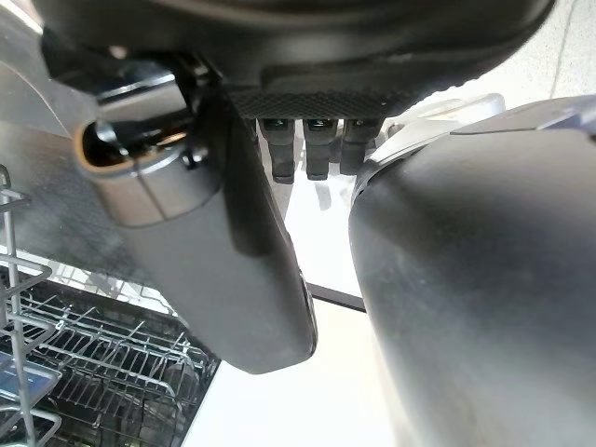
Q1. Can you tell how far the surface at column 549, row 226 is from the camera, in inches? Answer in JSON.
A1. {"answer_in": 1.9}

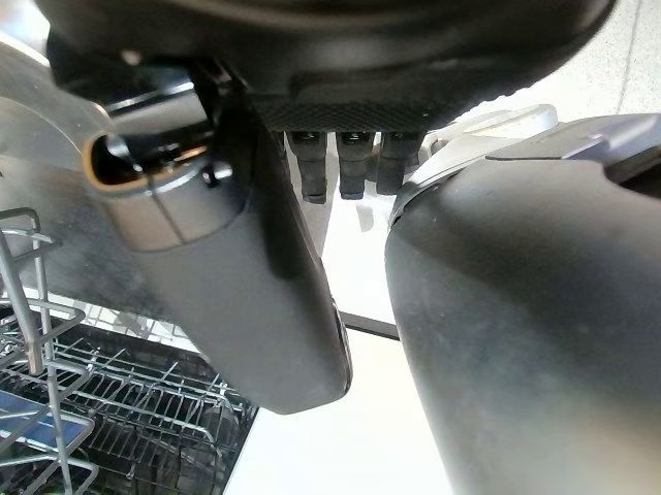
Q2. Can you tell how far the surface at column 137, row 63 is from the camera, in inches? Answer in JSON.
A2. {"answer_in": 1.7}

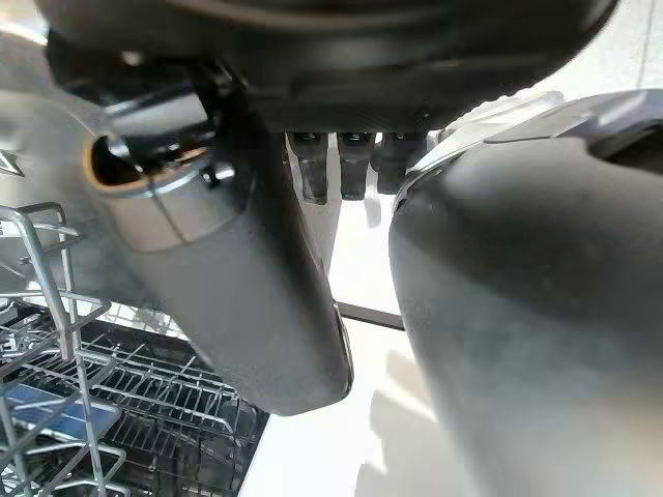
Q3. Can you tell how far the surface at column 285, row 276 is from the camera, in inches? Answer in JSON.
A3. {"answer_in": 2.5}

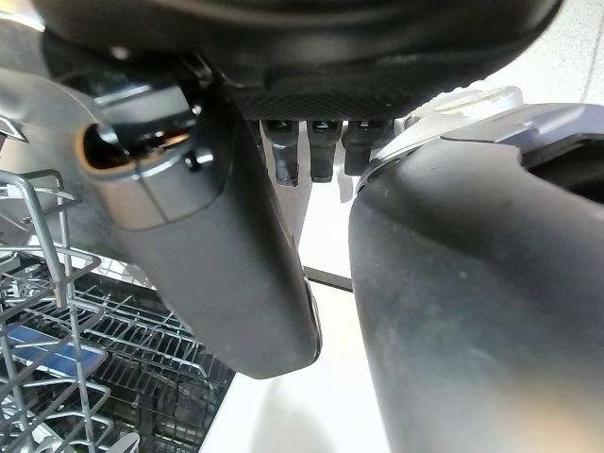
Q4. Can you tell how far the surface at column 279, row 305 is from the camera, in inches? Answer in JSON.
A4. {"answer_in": 2.7}

